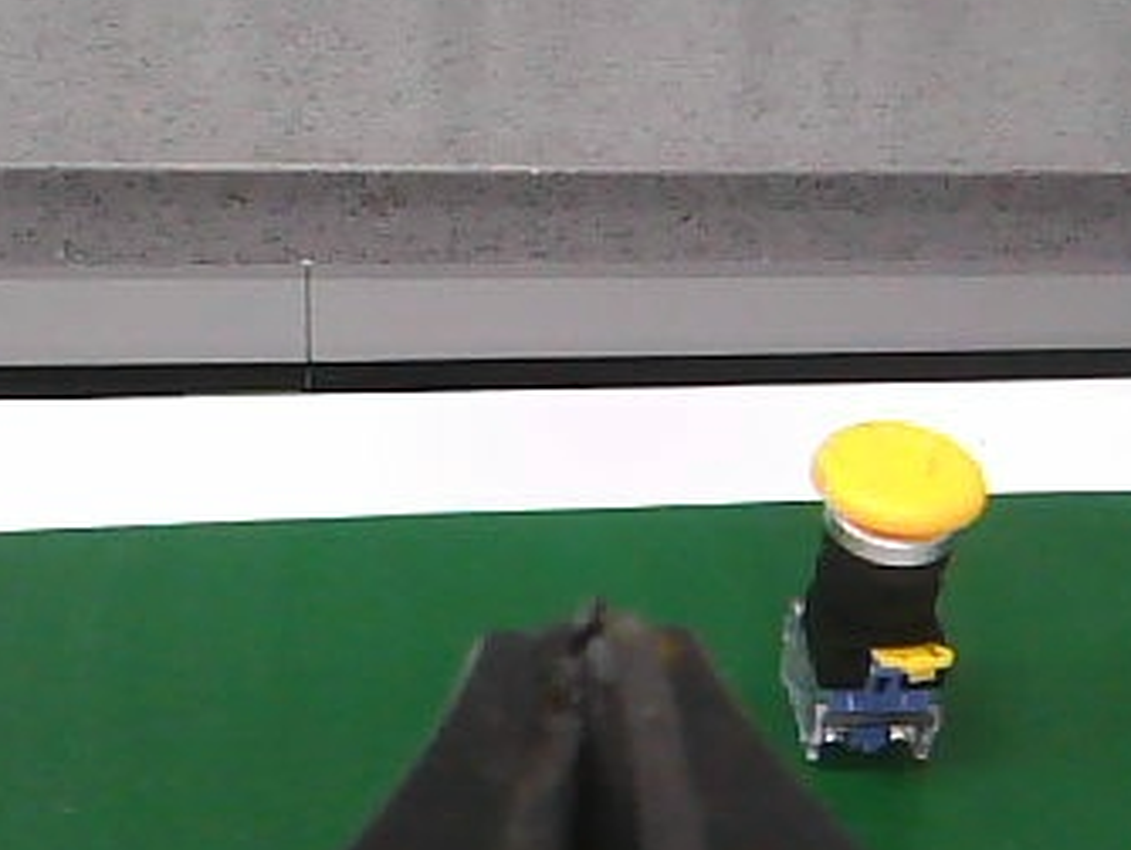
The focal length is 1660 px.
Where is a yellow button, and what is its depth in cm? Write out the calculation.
Location: (899, 482)
Edges: (813, 463), (986, 497)
Size in the image = √((986 − 813)² + (497 − 463)²) = 176 px
True size ≈ 3.7 cm
Depth = focal length × true size ÷ size in the image = 1660 × 3.7 ÷ 176 = 34.9 cm
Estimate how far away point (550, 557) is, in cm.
44.5
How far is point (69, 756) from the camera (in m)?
0.373
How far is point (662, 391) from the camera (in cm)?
64.2
